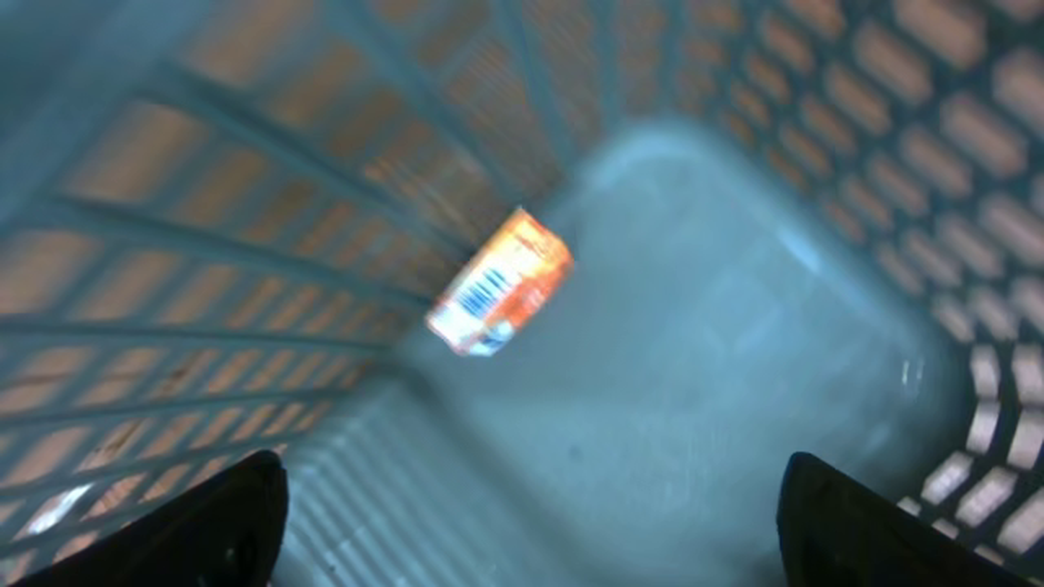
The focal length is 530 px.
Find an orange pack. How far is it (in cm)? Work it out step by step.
Pixel: (509, 279)
Opposite edges: (450, 345), (550, 233)
Size in pixels = √((550 − 450)² + (345 − 233)²) = 150 px
Physical size ≈ 7.4 cm
Depth = focal length × physical size / size in pixels = 530 × 7.4 / 150 = 26.1 cm
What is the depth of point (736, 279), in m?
0.291
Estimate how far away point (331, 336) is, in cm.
24.2
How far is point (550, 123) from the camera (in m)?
0.236
